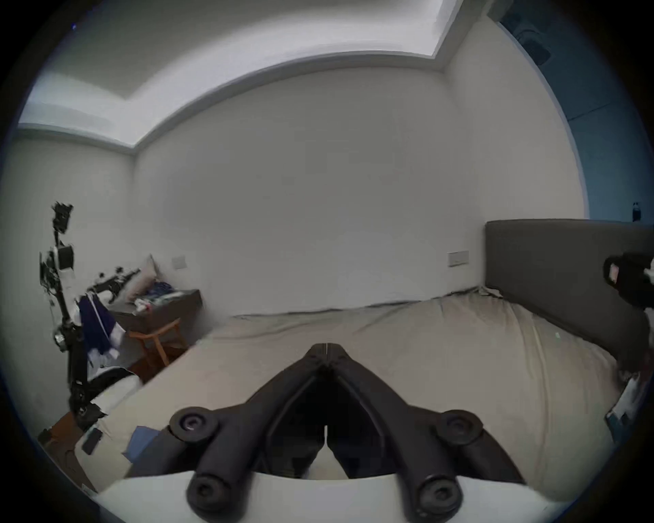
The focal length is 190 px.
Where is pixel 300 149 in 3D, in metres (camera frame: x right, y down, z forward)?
(-0.185, -0.771, 1.170)

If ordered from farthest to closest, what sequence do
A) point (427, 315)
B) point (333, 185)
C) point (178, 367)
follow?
point (333, 185) > point (427, 315) > point (178, 367)

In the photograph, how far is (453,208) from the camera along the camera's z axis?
113.2 centimetres

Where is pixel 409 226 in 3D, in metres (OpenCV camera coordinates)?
(0.540, -0.234, 1.182)

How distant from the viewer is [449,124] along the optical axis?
3.364ft

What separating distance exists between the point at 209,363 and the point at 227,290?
2.276ft

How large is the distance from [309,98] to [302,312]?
159.0 cm

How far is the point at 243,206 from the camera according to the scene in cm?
125.7

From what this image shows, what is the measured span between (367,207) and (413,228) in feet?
1.109

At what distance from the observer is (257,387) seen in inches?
23.61

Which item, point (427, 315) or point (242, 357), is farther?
point (427, 315)

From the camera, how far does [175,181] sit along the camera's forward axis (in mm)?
1275

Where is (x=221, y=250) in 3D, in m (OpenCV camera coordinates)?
(-0.791, -0.089, 1.317)

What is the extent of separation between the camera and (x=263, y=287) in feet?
4.353

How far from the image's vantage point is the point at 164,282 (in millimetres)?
1356

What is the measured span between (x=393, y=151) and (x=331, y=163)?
42.9 cm

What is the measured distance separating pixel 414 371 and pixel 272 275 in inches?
41.11

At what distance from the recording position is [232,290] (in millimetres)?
1355

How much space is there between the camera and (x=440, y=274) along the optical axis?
1207 millimetres

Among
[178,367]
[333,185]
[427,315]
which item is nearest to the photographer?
[178,367]

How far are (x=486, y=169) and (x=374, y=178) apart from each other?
94.2cm

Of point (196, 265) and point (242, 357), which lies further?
point (196, 265)

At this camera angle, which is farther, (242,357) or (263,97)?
(263,97)
